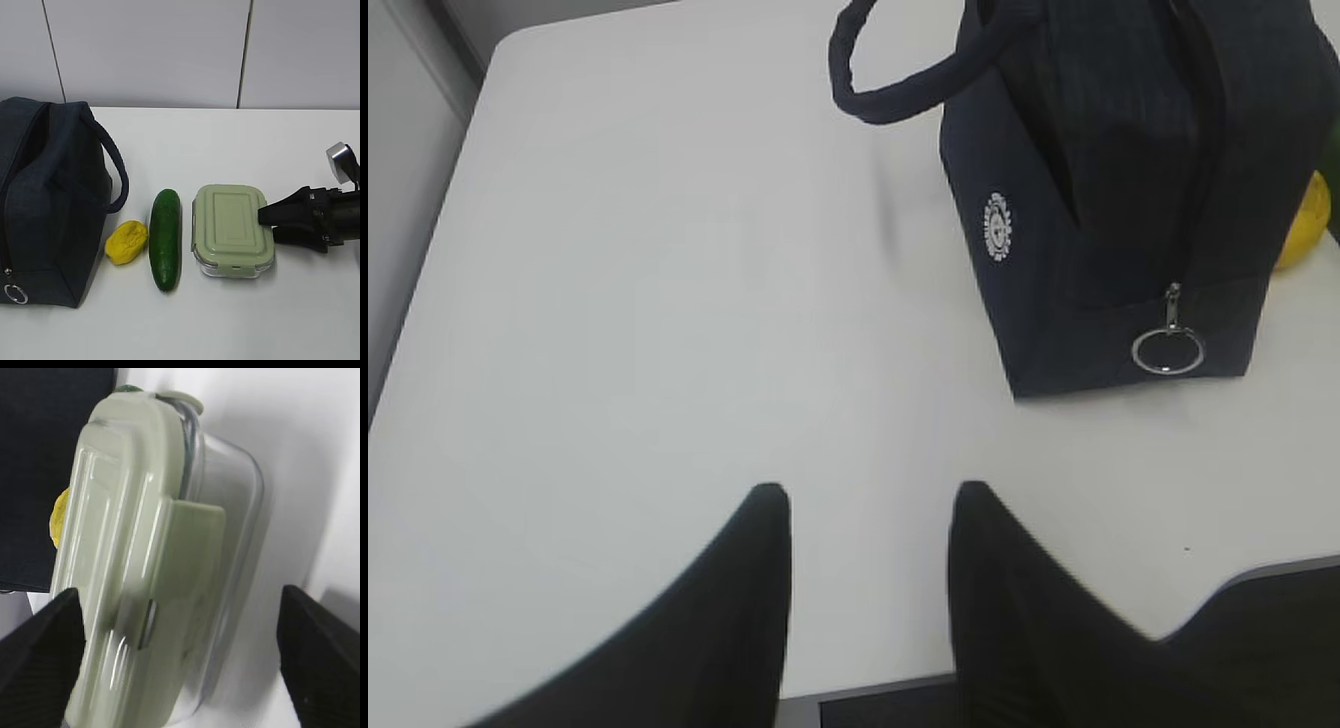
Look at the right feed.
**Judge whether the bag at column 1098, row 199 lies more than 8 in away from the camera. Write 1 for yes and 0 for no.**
1

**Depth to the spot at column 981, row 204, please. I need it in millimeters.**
416 mm

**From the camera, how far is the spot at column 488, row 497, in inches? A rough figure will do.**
16 in

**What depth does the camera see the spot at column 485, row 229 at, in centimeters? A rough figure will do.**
56 cm

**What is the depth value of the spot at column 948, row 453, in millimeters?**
392 mm

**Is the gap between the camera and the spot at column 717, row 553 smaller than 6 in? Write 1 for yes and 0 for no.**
1

